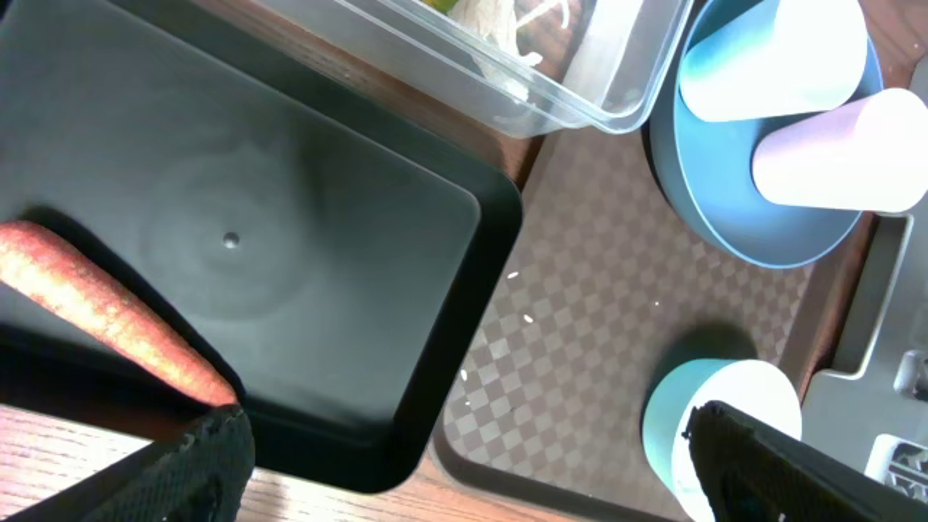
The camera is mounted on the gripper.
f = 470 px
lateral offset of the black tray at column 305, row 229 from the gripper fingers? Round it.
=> 9 centimetres to the left
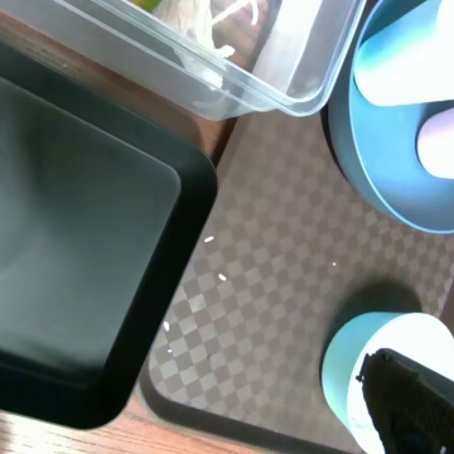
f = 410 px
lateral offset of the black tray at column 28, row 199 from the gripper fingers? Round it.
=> 9 centimetres to the left
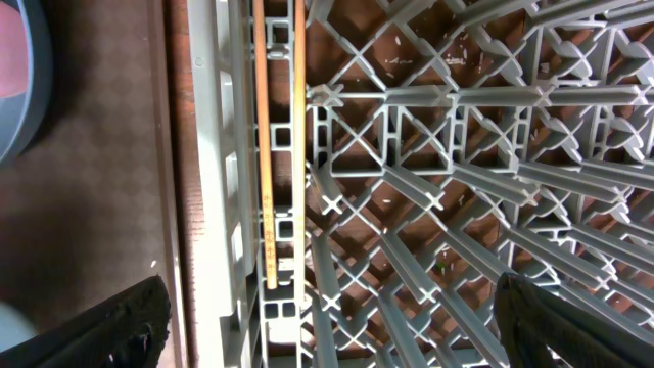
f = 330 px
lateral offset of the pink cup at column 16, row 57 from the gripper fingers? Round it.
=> 19 centimetres to the left
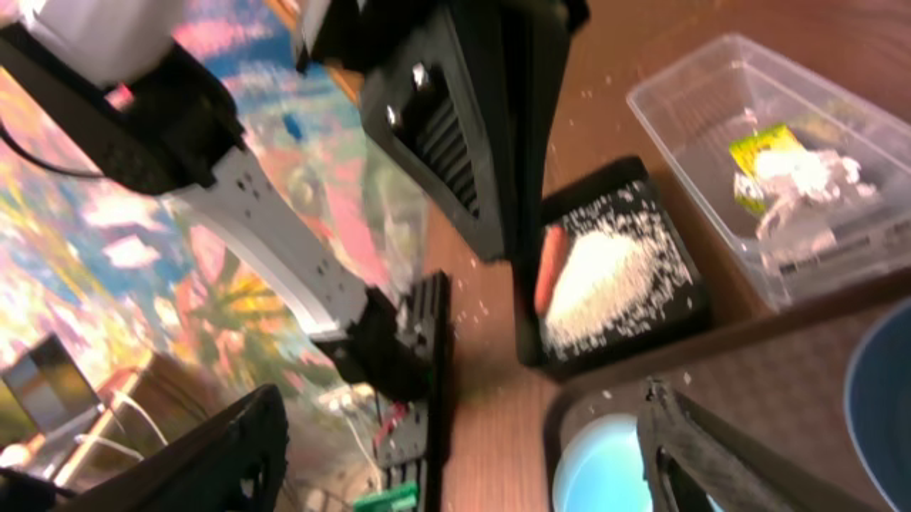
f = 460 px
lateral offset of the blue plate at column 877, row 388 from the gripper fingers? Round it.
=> 26 centimetres to the right
